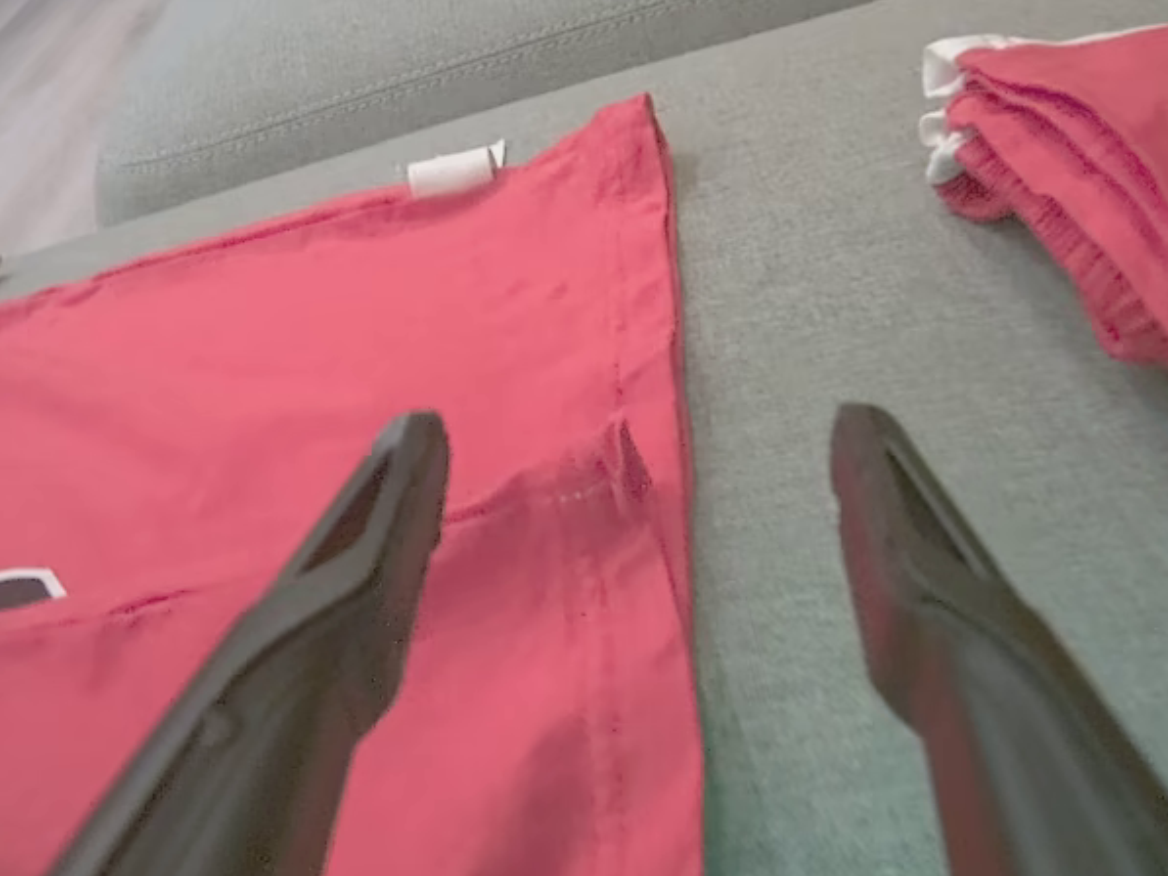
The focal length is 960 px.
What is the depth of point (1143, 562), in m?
0.163
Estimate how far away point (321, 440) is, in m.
0.223
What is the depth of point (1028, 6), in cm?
32.4
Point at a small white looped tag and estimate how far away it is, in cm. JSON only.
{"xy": [452, 173], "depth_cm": 28.8}
